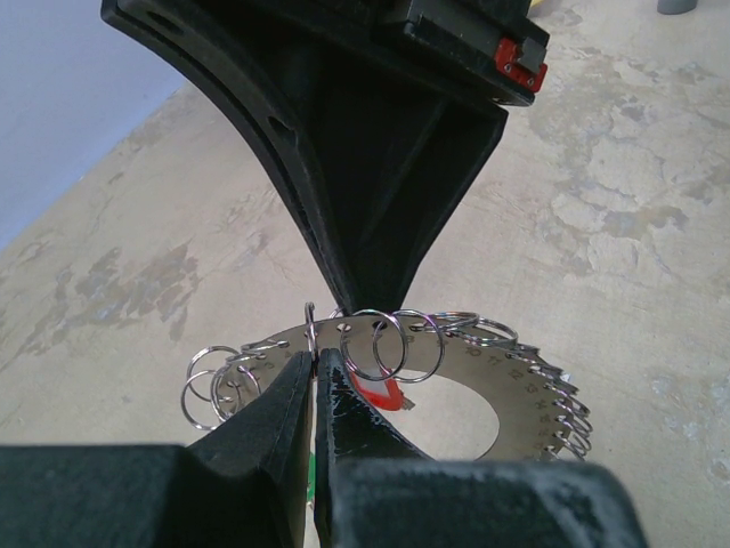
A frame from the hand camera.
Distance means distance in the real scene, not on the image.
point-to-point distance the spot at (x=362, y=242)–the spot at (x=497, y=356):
2.1 inches.
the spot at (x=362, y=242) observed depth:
5.7 inches.
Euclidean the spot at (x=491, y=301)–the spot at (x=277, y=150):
8.6 inches.
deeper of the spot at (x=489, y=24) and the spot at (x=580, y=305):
The spot at (x=580, y=305).
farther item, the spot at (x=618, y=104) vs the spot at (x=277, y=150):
The spot at (x=618, y=104).
